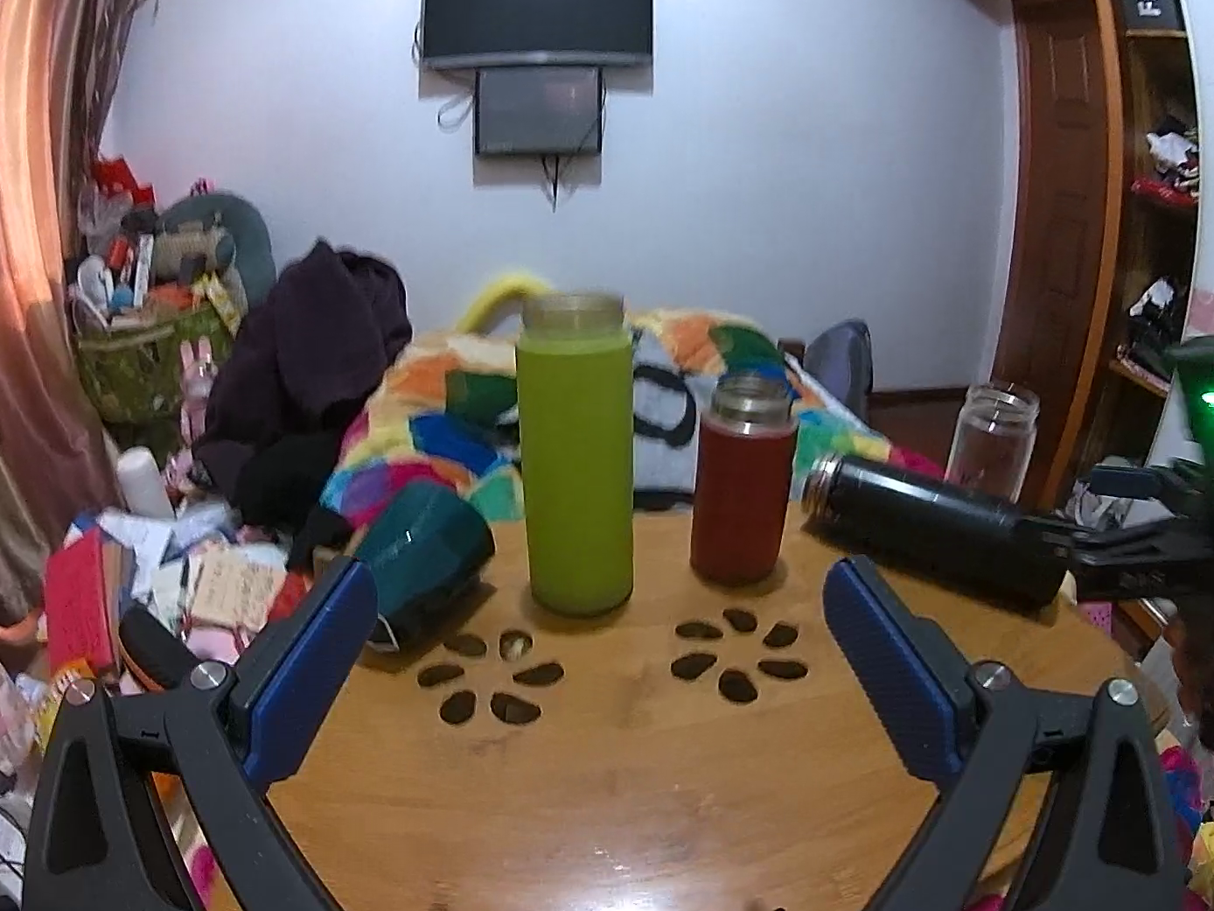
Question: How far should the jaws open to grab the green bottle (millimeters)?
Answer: Approx. 59 millimetres

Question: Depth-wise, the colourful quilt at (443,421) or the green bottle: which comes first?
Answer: The green bottle

